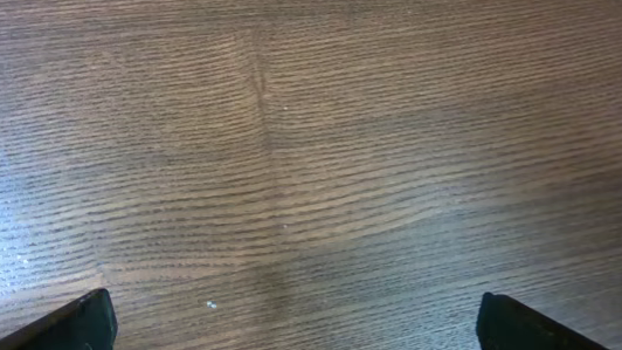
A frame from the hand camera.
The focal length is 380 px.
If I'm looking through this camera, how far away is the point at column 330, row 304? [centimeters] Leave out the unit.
16.6
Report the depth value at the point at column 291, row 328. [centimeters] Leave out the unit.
16.2
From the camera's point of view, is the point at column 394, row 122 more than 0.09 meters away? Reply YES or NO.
YES.
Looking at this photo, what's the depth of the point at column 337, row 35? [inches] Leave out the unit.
7.0
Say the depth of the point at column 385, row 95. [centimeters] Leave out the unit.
17.8
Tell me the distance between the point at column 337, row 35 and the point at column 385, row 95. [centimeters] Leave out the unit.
3.6
